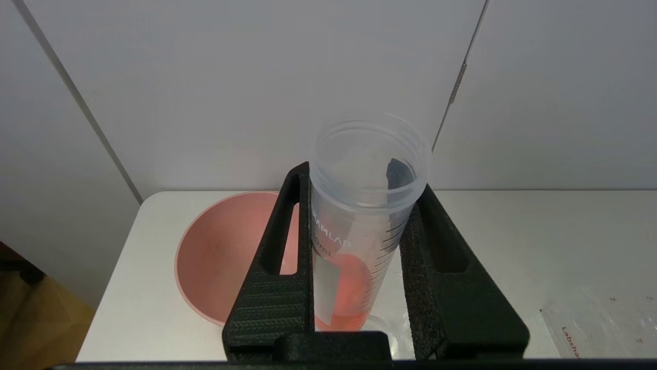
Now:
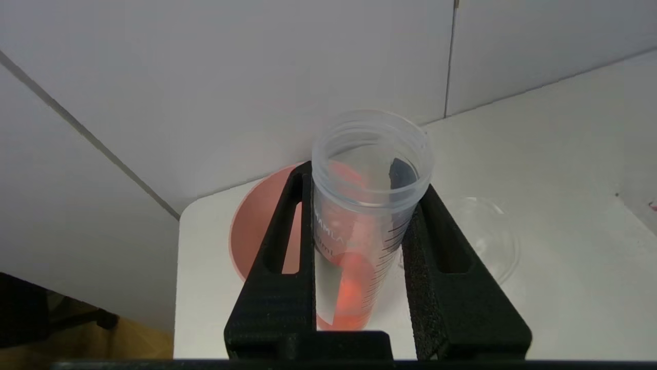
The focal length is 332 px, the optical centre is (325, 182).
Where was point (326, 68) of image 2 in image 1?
[322, 115]
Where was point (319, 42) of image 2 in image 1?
[322, 91]
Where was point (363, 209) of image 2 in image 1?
moved
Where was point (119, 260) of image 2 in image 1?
[67, 223]
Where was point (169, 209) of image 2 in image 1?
[135, 192]
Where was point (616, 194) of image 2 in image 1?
[541, 310]
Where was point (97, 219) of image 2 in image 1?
[59, 178]
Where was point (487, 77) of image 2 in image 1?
[464, 168]
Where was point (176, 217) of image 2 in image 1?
[139, 201]
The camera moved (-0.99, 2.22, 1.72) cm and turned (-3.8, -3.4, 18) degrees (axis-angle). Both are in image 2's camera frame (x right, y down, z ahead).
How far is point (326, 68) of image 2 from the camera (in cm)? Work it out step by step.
In image 1: (322, 115)
Lens distortion: small
Without the rotation = (322, 115) rotated by (3.8, 3.4, -18) degrees = (317, 93)
Shift in y = 93 - 68 = 25 px
Pixels from centre = 93 - 182 = -89 px
Depth = (focal length · move down - pixels from centre · move ahead) / shift = (332 · 2.22 - (-89) · 1.72) / 25 = (737.04 - (-153.08)) / 25 = 890.12 / 25 = 35.6 cm
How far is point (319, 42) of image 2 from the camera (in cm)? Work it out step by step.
In image 1: (322, 91)
Lens distortion: small
Without the rotation = (322, 91) rotated by (3.8, 3.4, -18) degrees = (310, 70)
Shift in y = 70 - 42 = 28 px
Pixels from centre = 70 - 182 = -112 px
Depth = (focal length · move down - pixels from centre · move ahead) / shift = (332 · 2.22 - (-112) · 1.72) / 28 = (737.04 - (-192.64)) / 28 = 929.68 / 28 = 33.2 cm
